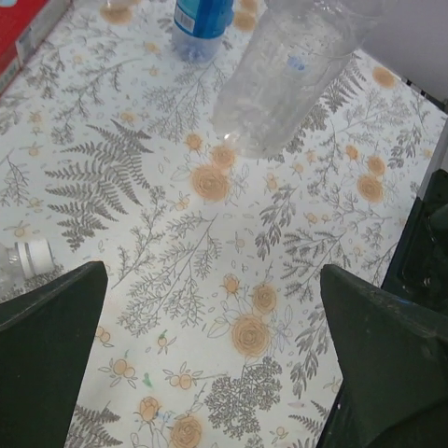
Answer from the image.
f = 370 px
Input: Does a forward translation of 20 cm leave the gripper's fingertips short of the point level with the small bottle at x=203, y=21? Reply YES or NO.
Output: YES
Input: Should the gripper move to the right or to the left in order to line up with the whitish cap at x=35, y=256?
Output: left
Input: To reach the whitish cap at x=35, y=256, which vertical direction in the picture must the small bottle travel?
Output: down
Input: Holding the gripper in place, does the small bottle have to shift left to align with it horizontally? Reply YES or NO.
Output: NO
